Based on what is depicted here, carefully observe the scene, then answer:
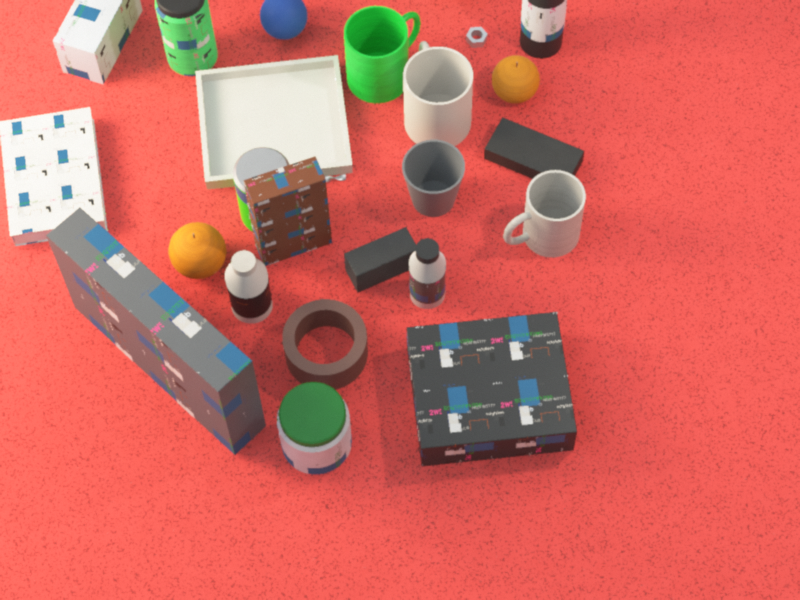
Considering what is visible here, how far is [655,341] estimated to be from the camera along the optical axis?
2228mm

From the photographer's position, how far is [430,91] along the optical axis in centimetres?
239.3

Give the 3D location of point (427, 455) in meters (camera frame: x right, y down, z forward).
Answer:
(0.034, 0.189, 2.123)

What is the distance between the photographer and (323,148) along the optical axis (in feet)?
7.757

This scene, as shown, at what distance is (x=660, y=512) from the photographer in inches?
83.58

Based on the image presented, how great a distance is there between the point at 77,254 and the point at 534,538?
25.47 inches

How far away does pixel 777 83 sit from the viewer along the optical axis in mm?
2405

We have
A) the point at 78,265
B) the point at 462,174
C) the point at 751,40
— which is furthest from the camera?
the point at 751,40

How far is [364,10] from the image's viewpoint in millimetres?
2342

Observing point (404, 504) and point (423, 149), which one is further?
point (423, 149)

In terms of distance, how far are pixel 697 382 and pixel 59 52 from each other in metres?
0.969

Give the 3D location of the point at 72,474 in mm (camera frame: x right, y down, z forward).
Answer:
(-405, 216, 2157)

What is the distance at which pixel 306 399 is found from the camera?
209.1 cm

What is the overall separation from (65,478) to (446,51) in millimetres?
743

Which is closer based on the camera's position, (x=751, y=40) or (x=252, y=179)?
(x=252, y=179)

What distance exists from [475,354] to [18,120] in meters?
0.715

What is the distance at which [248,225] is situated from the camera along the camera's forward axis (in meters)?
2.296
